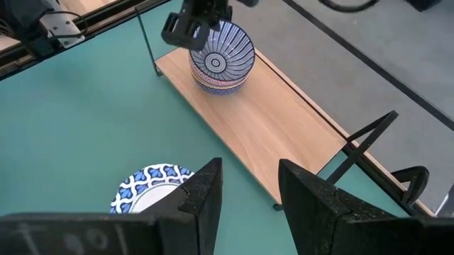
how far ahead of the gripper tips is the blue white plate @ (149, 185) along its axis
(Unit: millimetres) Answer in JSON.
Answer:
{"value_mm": 264}
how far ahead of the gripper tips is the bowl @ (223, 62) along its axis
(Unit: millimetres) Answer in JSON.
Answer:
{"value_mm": 367}
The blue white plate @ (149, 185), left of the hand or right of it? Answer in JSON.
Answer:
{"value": "left"}
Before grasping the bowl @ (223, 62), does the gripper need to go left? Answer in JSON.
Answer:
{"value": true}
